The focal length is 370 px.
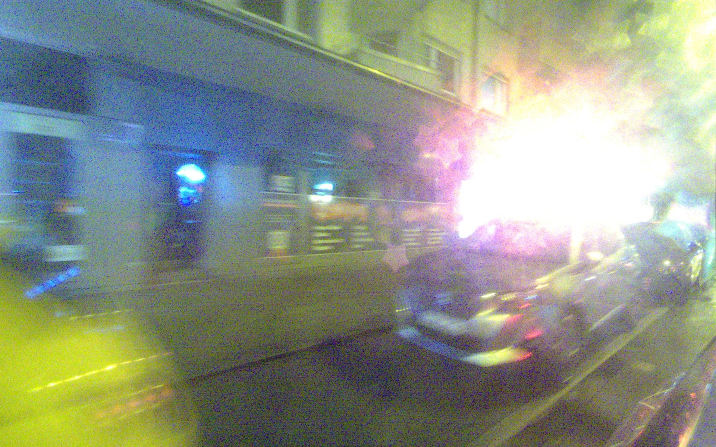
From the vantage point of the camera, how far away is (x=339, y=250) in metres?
8.46

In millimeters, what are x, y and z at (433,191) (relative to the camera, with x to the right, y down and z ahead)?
(2425, -807, 11157)

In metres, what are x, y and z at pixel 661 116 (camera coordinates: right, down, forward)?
(37.88, -12.14, 45.44)

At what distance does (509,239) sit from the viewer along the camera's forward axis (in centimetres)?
532

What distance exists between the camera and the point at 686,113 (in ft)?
185

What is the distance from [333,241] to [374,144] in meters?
2.55

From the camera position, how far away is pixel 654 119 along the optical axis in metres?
45.7

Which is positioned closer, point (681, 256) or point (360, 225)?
point (681, 256)

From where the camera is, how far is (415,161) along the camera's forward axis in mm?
10040

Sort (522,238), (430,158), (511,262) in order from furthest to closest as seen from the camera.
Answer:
(430,158)
(522,238)
(511,262)

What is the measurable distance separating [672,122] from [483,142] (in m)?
55.0

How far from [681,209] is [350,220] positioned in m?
56.7

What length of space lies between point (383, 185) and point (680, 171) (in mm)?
59556

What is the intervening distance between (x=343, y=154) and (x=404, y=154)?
6.93 feet

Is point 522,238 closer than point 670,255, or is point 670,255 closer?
point 522,238

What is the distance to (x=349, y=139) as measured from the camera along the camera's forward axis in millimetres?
8585

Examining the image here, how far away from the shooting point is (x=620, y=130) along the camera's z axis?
20.7m

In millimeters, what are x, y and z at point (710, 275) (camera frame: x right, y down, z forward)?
(10031, 1511, 10403)

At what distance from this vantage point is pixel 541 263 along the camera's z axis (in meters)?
3.70

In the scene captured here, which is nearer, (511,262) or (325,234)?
(511,262)

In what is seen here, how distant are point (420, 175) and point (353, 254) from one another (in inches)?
185

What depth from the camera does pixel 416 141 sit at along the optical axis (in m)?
10.2

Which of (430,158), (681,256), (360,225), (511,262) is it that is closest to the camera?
(511,262)
